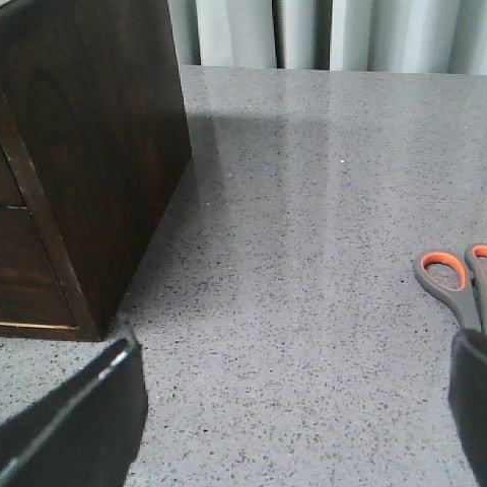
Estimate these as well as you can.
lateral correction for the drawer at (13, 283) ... left
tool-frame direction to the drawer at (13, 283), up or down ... down
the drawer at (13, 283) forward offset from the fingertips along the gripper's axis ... 18.0 centimeters
